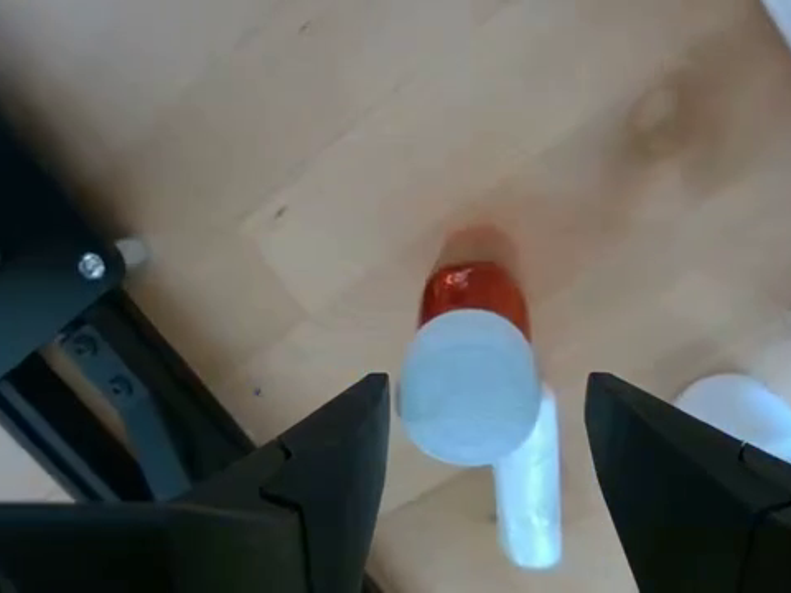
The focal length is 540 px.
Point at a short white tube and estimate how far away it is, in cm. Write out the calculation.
Location: (529, 491)
Endpoints: (495, 483), (559, 480)
Apparent size = √((559 - 495)² + (483 - 480)²) = 64 px
Physical size ≈ 2.7 cm
Depth = focal length · physical size / apparent size = 540 · 2.7 / 64 = 22.8 cm
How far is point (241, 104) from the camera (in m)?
0.195
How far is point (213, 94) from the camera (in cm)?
19.5
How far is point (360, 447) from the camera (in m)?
0.081
